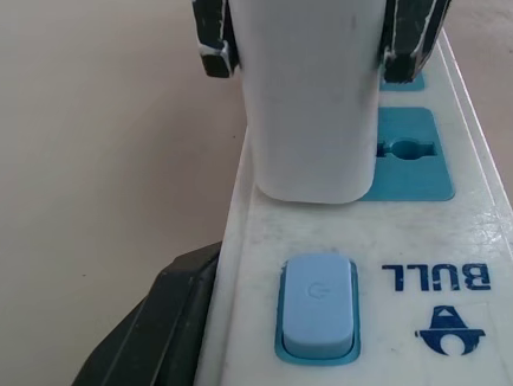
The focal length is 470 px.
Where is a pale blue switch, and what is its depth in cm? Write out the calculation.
Location: (318, 290)
Edges: (280, 306), (354, 306)
Apparent size = 354 − 280 = 74 px
Actual size ≈ 1.2 cm
Distance = focal length × actual size ÷ apparent size = 470 × 1.2 ÷ 74 = 7.6 cm
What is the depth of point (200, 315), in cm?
7.7
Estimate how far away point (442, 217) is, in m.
0.094
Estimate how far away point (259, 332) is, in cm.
7.5
